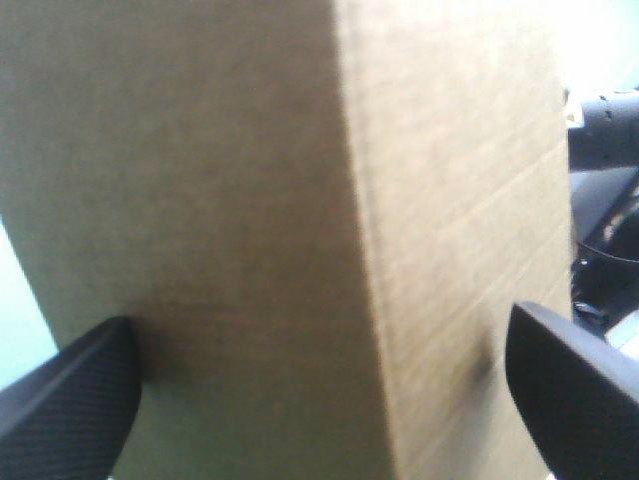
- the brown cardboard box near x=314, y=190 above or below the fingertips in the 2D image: Above.
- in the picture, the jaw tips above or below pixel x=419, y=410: Above.
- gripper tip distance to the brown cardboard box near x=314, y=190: 5.3 cm.
